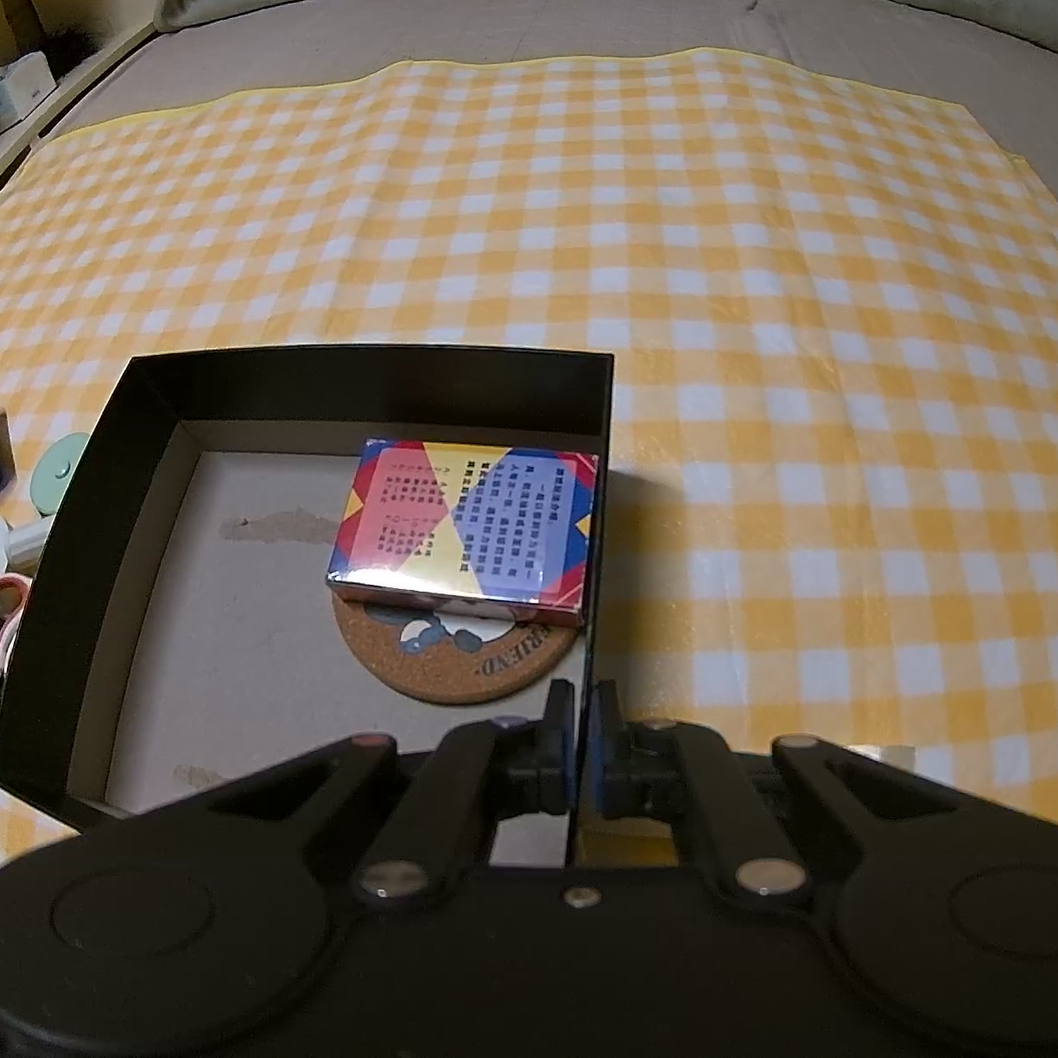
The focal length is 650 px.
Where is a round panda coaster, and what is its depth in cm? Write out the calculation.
Pixel: (436, 658)
Edge pixels: (445, 703), (455, 615)
Size in the image = √((455 - 445)² + (703 - 615)²) = 89 px
True size ≈ 3.2 cm
Depth = focal length × true size / size in the image = 650 × 3.2 / 89 = 23.4 cm
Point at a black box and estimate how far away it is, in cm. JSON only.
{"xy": [216, 681], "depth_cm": 22.1}
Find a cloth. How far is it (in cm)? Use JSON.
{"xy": [902, 502], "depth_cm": 25.2}
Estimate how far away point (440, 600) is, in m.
0.214
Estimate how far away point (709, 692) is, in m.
0.221
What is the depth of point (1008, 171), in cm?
37.9
